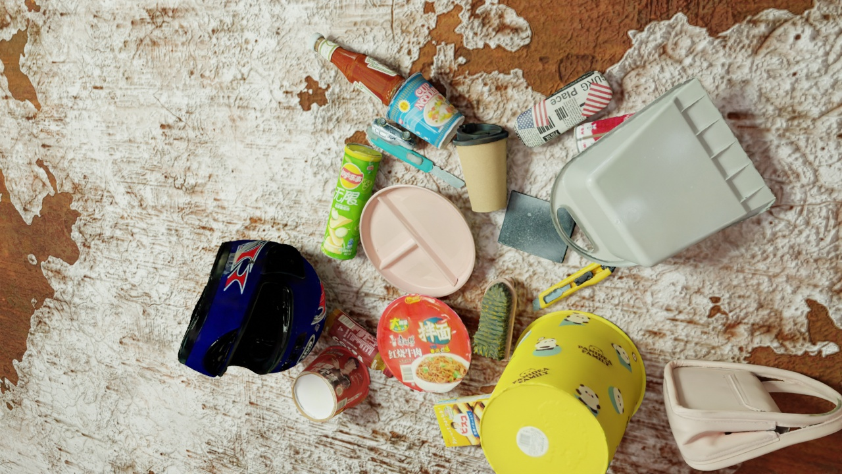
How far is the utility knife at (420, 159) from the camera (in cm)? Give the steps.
Opposite edges: (367, 134), (464, 185)
Real size across the line of sight ≈ 20.1 cm
Apparent size = √((464 − 367)² + (185 − 134)²) = 110 px
Focal length ≈ 600 px
Distance from the camera = focal length × real size / apparent size = 600 × 20.1 / 110 = 109.6 cm
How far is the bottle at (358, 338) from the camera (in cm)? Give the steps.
Opposite edges: (326, 325), (392, 375)
Real size across the line of sight ≈ 16.7 cm
Apparent size = √((392 − 326)² + (375 − 325)²) = 83 px
Distance from the camera = focal length × real size / apparent size = 600 × 16.7 / 83 = 120.7 cm
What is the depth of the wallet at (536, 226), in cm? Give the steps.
Opposite edges: (507, 206), (574, 229)
Real size across the line of sight ≈ 12.0 cm
Apparent size = √((574 − 507)² + (229 − 206)²) = 71 px
Distance from the camera = focal length × real size / apparent size = 600 × 12.0 / 71 = 101.4 cm
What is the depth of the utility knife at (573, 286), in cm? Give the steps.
Opposite edges: (532, 308), (615, 267)
Real size across the line of sight ≈ 15.6 cm
Apparent size = √((615 − 532)² + (308 − 267)²) = 93 px
Distance from the camera = focal length × real size / apparent size = 600 × 15.6 / 93 = 100.6 cm
